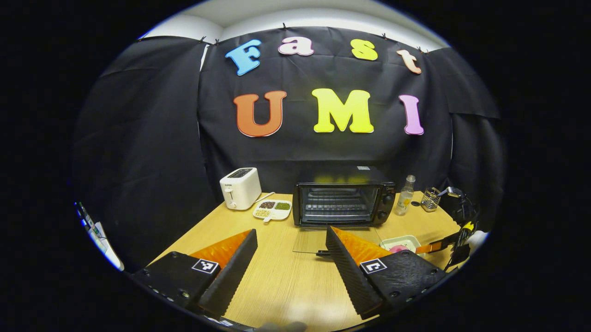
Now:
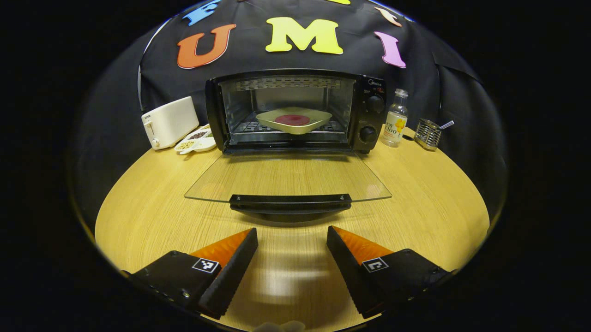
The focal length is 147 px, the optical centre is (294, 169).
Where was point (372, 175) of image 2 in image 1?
[382, 238]
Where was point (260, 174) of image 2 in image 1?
[322, 239]
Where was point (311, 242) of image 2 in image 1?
hidden
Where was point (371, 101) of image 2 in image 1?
[386, 199]
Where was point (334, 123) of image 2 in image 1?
[363, 206]
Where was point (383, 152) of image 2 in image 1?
[393, 221]
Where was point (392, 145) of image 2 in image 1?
[401, 215]
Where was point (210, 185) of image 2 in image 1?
[293, 244]
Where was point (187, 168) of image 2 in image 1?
[269, 231]
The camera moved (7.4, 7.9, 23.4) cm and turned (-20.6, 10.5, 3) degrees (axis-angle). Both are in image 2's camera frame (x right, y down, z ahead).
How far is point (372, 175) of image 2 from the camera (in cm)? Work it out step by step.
Match in image 1: (382, 238)
Lens distortion: too large to triangulate
Estimated depth ≈ 24.7 cm
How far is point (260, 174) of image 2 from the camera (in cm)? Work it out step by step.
Match in image 1: (322, 239)
Lens distortion: too large to triangulate
Estimated depth ≈ 25.5 cm
